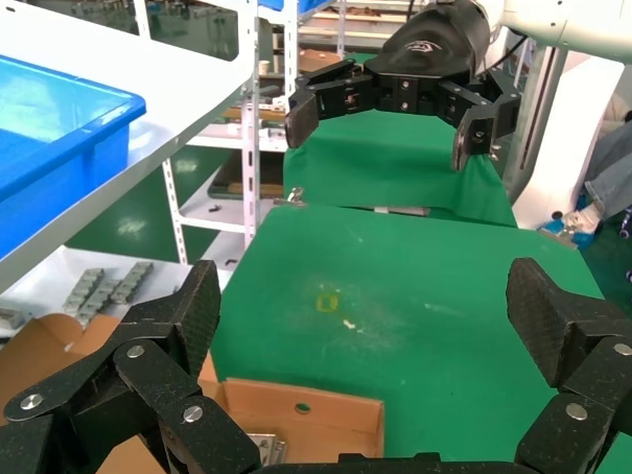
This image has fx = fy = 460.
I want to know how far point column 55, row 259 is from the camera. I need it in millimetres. Close to 940 mm.
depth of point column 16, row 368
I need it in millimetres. The camera is 461 mm from point column 16, row 368.
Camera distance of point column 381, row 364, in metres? Roughly 0.58 m.
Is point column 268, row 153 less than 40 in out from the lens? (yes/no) No
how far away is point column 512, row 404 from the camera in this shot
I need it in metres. Approximately 0.53 m.
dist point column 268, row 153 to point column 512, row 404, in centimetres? ~136 cm
